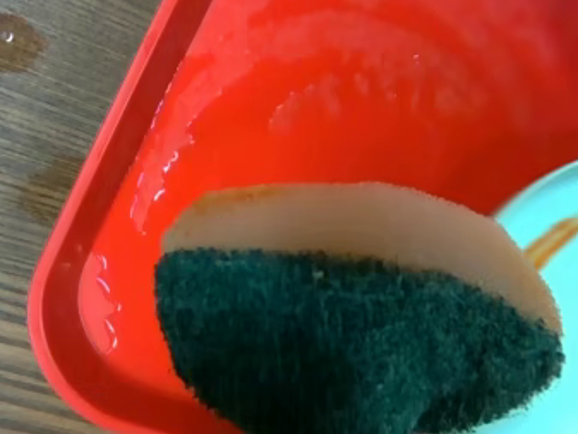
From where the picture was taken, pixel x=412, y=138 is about 225 mm away.
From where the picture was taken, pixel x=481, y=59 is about 227 mm away.
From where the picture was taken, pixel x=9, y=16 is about 181 mm away.
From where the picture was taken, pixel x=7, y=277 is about 193 mm away.
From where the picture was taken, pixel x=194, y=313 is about 72 mm away.
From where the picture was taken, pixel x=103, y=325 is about 203 mm away.
